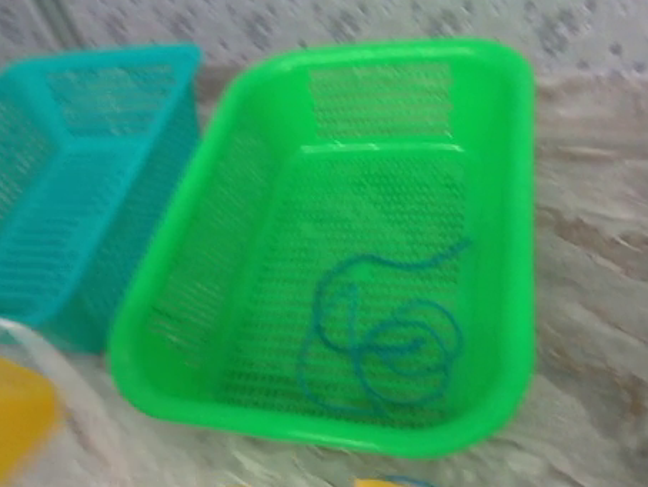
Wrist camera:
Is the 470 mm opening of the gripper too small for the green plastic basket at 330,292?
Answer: nope
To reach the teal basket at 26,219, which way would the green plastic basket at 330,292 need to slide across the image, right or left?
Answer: left
